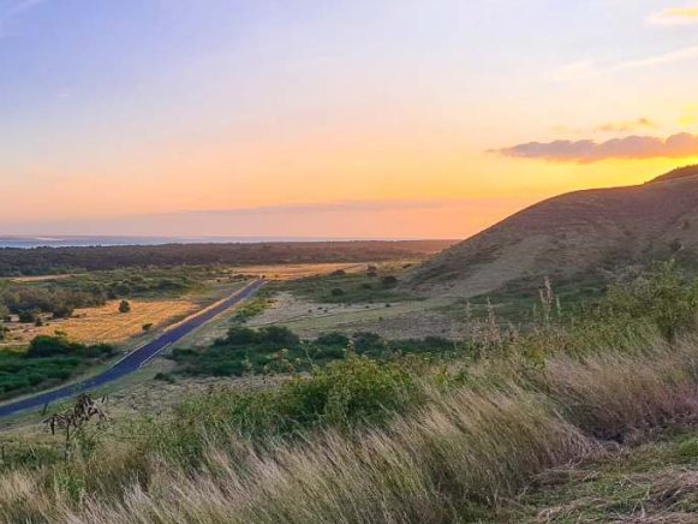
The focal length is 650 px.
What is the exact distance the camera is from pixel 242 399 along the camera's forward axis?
7547 millimetres

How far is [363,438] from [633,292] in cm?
708

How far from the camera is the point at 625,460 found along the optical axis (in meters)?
4.98

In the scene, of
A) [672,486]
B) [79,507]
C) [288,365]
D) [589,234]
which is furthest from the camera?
[589,234]

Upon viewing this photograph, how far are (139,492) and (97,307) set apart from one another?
59.9m

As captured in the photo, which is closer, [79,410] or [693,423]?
[693,423]

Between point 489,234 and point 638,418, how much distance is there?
5890 centimetres

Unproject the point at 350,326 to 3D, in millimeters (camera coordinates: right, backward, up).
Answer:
(43, -40951, -4006)

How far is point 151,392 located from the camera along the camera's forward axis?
25098 millimetres

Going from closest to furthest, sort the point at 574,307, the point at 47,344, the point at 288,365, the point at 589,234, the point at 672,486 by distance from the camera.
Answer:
the point at 672,486 → the point at 288,365 → the point at 574,307 → the point at 47,344 → the point at 589,234

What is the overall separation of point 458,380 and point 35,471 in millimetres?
4711

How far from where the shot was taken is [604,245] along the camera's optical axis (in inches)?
2123

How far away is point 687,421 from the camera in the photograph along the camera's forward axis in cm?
589

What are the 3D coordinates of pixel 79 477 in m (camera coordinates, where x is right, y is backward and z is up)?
(-2.51, -6.06, -2.01)

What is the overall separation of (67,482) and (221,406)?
1.86m

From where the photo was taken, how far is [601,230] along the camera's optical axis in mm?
57151

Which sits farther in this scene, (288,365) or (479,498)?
(288,365)

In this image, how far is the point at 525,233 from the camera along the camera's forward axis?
59643 mm

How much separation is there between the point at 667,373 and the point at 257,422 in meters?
4.29

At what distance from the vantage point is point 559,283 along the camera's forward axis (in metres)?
47.7

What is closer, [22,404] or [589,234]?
[22,404]

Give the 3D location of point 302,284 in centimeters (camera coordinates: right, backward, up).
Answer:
(-549, -7585, -257)

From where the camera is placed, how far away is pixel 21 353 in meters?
35.0
